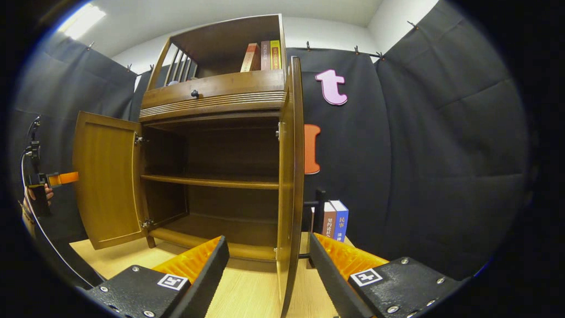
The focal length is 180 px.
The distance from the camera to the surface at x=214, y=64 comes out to 73.7 cm.
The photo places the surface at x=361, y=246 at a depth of 82.6 cm.
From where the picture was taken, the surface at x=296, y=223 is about 16.1 cm away.
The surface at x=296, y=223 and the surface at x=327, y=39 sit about 131.9 cm from each other.
